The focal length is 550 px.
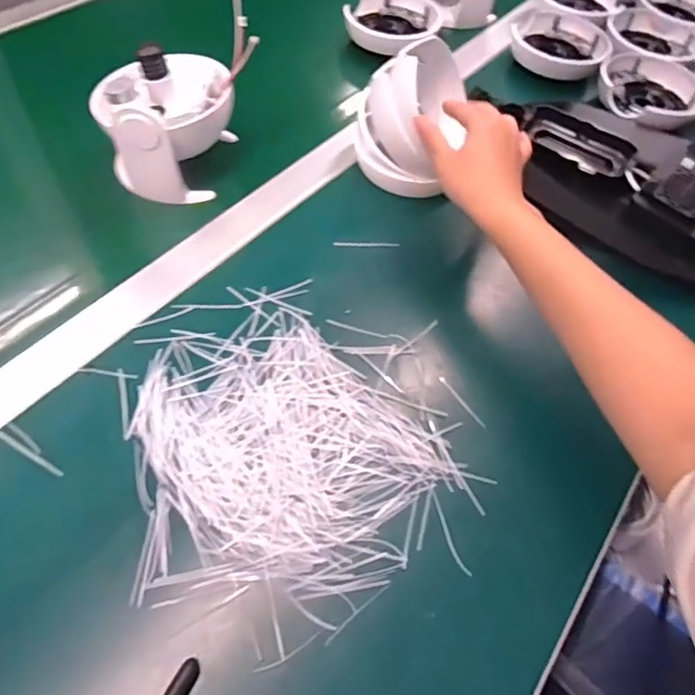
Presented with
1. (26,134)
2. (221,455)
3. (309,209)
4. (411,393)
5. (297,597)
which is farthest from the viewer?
(26,134)

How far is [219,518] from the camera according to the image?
0.357 metres

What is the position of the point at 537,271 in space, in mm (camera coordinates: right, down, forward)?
(129, -53, 375)

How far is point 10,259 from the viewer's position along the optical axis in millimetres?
964

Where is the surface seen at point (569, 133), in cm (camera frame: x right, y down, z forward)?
(23.0, -22.3, 55.2)

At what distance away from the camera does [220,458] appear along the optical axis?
0.370 m

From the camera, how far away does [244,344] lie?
0.422m

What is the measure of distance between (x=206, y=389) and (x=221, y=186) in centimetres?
108.7

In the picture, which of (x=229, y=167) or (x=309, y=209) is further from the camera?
(x=229, y=167)

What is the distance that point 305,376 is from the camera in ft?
1.344

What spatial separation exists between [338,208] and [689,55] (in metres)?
0.540

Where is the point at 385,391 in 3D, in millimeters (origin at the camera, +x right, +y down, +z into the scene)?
(27, 31, 412)

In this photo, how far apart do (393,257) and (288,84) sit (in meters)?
1.066

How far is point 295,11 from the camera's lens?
4.109 ft

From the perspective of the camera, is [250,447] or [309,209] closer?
[250,447]

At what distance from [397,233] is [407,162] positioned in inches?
2.56

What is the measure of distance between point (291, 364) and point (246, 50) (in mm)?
268

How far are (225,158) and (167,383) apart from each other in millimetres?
1091

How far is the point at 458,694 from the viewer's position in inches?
13.56

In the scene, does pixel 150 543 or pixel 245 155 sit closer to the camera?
pixel 150 543

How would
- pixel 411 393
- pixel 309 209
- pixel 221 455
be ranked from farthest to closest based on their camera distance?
pixel 309 209 > pixel 411 393 > pixel 221 455

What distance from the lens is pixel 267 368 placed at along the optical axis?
41.2cm

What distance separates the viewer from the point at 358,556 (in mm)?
354
